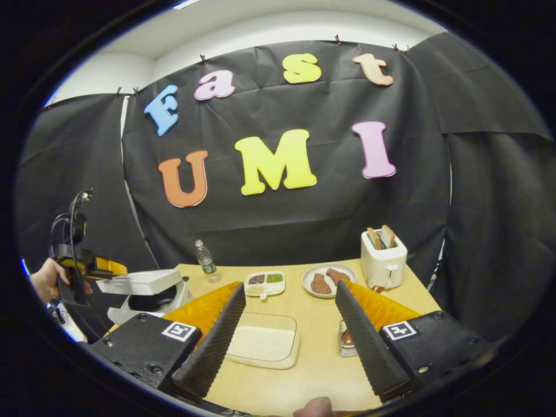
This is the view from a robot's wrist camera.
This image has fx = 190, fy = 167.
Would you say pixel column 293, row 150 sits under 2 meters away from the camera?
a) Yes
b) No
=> a) Yes
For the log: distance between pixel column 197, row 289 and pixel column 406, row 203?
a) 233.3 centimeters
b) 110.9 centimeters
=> b) 110.9 centimeters
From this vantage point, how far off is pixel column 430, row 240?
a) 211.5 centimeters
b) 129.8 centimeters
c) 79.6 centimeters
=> c) 79.6 centimeters
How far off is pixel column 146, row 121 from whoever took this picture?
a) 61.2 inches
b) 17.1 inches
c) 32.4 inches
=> c) 32.4 inches
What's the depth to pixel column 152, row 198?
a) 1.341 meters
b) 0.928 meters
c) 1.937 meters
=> b) 0.928 meters
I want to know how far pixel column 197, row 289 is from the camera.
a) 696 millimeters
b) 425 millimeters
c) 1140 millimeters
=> a) 696 millimeters
